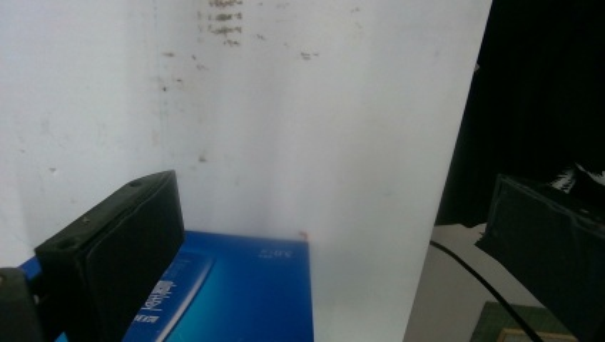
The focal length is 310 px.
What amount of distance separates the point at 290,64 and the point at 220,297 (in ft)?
0.700

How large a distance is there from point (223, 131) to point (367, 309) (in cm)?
27.5

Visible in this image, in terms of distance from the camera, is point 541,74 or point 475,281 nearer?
point 541,74

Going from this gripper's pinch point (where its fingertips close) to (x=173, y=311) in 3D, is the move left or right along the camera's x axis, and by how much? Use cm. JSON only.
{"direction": "left", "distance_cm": 10.7}

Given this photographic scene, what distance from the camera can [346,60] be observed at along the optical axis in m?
0.290

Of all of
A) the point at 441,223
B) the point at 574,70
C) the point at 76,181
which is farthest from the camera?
the point at 441,223

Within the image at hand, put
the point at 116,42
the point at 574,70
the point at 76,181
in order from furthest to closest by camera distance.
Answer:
the point at 574,70
the point at 76,181
the point at 116,42

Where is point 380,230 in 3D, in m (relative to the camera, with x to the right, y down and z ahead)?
(0.087, 0.066, 0.348)

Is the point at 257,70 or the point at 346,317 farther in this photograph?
the point at 346,317

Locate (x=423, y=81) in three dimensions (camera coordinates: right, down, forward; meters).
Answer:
(0.116, -0.087, 0.298)

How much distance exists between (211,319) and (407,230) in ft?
0.739

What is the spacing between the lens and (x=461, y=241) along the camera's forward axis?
1.115 meters

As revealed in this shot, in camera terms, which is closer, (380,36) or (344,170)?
(380,36)

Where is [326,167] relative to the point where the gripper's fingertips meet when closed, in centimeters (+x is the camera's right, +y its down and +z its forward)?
(1.5, -1.2, 20.9)

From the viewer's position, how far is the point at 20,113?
0.296 m

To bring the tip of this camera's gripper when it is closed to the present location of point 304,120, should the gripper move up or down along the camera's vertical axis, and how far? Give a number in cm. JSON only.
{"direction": "up", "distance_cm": 5.8}

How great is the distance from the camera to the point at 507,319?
124.5 cm

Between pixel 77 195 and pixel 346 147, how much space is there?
11.26 inches

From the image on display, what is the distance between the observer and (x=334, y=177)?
32.6 centimetres

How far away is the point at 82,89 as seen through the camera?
29.0cm

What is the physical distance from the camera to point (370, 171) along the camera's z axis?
1.068 ft

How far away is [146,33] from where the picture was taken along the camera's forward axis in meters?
0.277

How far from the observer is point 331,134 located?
0.312 meters

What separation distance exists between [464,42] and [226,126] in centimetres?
24.0

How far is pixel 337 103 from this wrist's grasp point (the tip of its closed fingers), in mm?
204

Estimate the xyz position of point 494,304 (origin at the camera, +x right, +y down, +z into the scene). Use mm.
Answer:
(758, 527, 1215)
